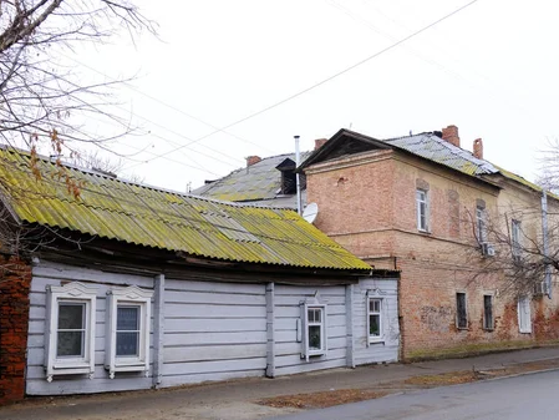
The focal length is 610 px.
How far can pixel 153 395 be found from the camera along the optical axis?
437 inches

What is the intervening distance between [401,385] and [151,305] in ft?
20.1

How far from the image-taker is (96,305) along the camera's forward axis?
10.8 m

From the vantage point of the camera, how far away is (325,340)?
54.2 ft

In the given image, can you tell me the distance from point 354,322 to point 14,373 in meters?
10.5

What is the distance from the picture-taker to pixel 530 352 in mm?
25644

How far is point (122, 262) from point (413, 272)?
11.8 metres

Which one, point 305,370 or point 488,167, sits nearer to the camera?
point 305,370

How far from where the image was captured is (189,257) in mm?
12417

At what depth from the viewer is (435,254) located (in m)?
21.7

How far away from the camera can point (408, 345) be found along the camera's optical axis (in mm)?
19634

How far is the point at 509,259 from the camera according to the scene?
23.0 metres

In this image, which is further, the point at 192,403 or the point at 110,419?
the point at 192,403

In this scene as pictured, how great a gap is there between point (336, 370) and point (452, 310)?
7118mm

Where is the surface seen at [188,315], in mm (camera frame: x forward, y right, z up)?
(12649, -1886, -2195)

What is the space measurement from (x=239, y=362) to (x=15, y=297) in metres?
5.77

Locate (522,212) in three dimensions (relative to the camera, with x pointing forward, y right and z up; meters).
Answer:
(28.36, 10.93, -0.11)

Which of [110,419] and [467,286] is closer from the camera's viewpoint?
[110,419]

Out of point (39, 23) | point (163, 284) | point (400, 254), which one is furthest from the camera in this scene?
point (400, 254)

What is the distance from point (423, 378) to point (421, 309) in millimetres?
4848

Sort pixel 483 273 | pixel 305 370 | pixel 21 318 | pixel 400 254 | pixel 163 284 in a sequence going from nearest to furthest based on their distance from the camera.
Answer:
pixel 21 318
pixel 163 284
pixel 305 370
pixel 400 254
pixel 483 273

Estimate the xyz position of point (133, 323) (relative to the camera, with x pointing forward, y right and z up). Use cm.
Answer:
(1165, -280, -218)

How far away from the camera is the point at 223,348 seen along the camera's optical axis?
1342cm
